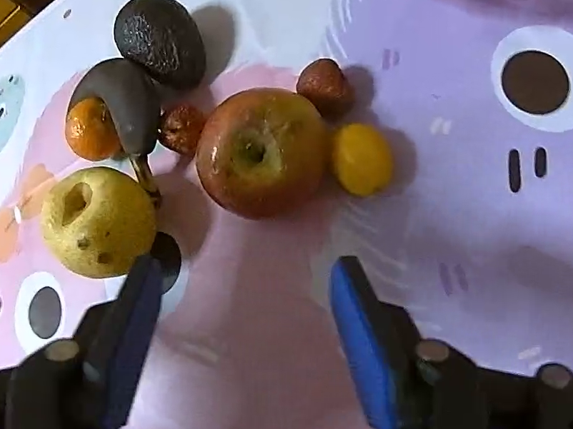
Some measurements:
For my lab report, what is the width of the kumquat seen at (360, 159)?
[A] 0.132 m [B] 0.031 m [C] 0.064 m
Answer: B
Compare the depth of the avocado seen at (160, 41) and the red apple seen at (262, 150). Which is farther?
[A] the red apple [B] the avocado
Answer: B
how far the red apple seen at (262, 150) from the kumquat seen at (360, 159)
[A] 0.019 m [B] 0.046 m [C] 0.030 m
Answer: B
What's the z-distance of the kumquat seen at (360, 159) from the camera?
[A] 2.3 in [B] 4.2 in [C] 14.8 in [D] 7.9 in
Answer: D
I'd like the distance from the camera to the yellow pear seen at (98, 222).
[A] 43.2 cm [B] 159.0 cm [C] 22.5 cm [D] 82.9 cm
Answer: C
